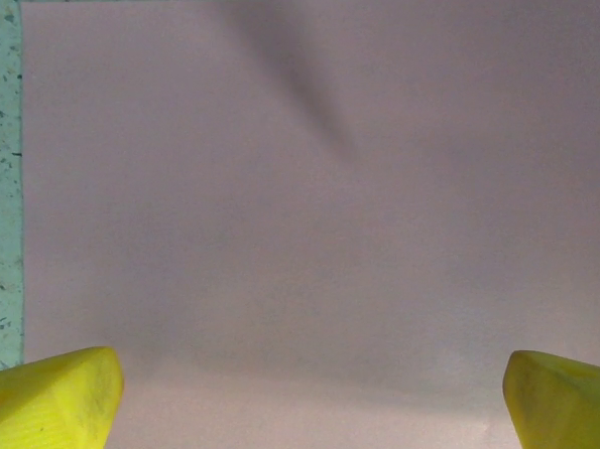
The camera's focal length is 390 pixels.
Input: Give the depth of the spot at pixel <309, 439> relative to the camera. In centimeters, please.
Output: around 11.4 centimeters
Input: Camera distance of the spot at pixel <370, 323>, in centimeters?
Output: around 11.1 centimeters
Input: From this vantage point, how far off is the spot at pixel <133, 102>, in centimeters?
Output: around 11.5 centimeters
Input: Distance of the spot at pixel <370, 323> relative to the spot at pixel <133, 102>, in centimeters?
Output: around 9.4 centimeters
